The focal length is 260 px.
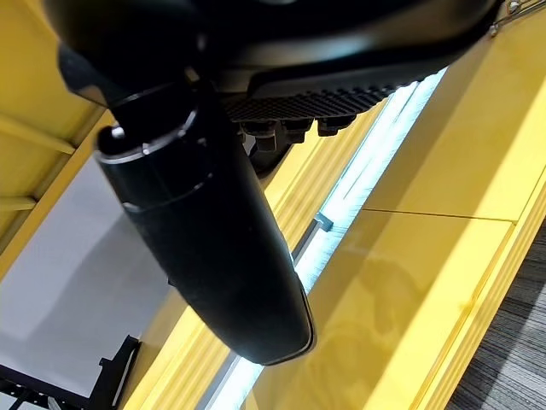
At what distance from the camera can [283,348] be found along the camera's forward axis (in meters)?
0.084

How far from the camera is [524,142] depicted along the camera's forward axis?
452 millimetres

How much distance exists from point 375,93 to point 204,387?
322 mm

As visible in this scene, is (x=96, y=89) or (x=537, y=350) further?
(x=537, y=350)

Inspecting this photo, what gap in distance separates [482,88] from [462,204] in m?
0.368

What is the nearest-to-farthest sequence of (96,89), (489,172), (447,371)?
(96,89), (447,371), (489,172)

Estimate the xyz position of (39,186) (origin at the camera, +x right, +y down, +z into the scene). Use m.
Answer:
(-0.461, -0.051, 0.506)

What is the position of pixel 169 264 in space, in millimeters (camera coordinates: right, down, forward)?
(-25, 13, 62)

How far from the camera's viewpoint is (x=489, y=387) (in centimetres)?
51.3

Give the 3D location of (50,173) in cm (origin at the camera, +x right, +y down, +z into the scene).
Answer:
(-44.3, -7.7, 51.1)

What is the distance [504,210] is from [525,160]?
0.104 metres

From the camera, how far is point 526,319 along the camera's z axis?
526 millimetres

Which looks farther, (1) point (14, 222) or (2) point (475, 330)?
(1) point (14, 222)

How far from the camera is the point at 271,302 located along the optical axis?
7.3cm

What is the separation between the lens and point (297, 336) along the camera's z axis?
0.084m

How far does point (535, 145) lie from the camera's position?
1.403 feet

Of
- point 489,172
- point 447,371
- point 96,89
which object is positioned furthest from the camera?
point 489,172

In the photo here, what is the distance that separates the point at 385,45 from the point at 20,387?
3.115ft

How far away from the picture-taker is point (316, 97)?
62mm

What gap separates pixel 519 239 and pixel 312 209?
1.065ft

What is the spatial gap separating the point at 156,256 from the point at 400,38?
6.8 cm

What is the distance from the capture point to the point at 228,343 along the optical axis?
8.0cm

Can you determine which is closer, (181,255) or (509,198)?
(181,255)
